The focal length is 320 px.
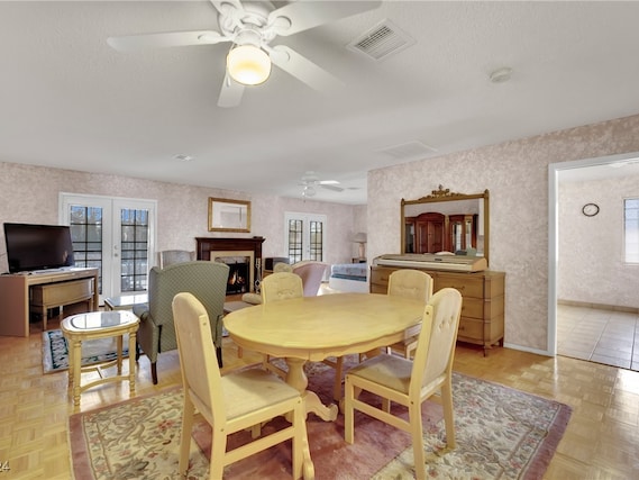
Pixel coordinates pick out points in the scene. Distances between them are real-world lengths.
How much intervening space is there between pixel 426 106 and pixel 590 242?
4946 mm

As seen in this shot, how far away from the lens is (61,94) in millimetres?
2297

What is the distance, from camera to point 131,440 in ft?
5.93

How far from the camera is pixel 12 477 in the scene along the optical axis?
149 centimetres

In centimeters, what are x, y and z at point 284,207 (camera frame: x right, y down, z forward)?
(-91, -83, 805)

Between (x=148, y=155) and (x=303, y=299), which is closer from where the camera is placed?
(x=303, y=299)

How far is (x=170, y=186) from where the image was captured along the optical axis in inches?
234

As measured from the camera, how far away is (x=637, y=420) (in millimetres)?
2163

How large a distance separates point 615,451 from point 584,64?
7.47ft

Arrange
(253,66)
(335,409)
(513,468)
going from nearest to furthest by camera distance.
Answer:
(253,66) → (513,468) → (335,409)

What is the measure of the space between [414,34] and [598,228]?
5.75 meters

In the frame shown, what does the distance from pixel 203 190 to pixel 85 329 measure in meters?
4.57

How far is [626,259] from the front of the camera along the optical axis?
5300 mm

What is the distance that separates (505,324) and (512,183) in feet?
5.12

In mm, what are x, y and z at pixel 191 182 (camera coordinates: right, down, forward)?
(-2476, -1101, 5977)

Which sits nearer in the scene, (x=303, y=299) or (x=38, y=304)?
(x=303, y=299)

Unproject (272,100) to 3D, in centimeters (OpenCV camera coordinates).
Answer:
(-38, -110, 249)

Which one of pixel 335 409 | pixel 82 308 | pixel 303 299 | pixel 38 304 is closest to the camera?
pixel 335 409

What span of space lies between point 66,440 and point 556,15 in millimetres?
3493

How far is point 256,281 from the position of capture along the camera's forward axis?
6946mm

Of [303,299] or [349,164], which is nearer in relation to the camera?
[303,299]

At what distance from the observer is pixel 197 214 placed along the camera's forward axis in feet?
20.8

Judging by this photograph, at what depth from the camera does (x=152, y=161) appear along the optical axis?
4310 millimetres
